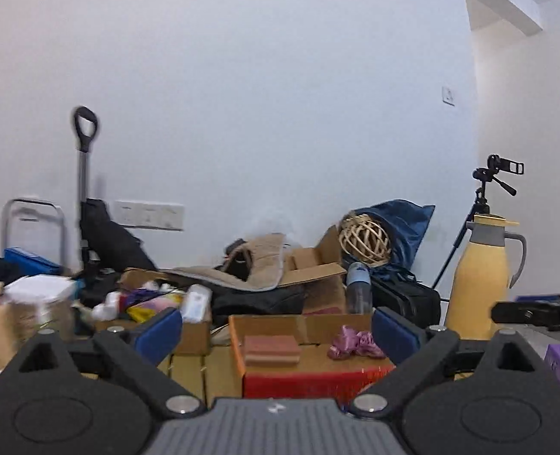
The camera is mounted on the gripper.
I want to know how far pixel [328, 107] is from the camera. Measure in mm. 1191 millimeters or so.
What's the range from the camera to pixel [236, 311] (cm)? Around 68.0 centimeters.
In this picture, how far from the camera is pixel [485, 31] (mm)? Roughly 2156 millimeters.
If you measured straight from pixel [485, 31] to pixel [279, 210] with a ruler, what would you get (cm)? I'd say 285.0 centimeters.
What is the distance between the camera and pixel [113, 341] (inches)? Estimated at 3.3 inches.
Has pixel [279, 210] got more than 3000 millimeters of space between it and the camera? Nope.
